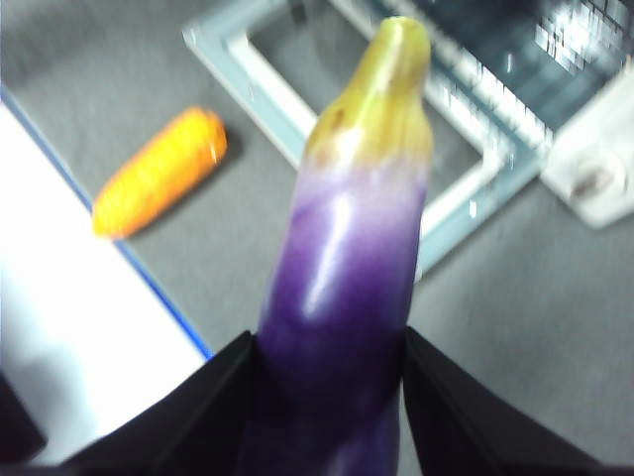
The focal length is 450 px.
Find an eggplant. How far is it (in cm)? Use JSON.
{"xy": [324, 412], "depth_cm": 9.8}
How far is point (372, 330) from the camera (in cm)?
10.0
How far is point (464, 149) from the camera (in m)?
0.419
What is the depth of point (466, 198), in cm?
40.5
